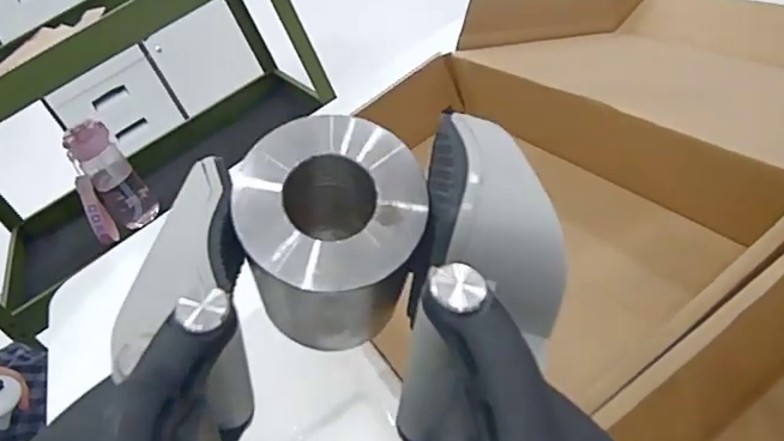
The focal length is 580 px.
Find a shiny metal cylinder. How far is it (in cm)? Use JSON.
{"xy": [350, 258], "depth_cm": 10.5}
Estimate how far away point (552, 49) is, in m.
0.51
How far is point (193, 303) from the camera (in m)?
0.09
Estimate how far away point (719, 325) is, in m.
0.23
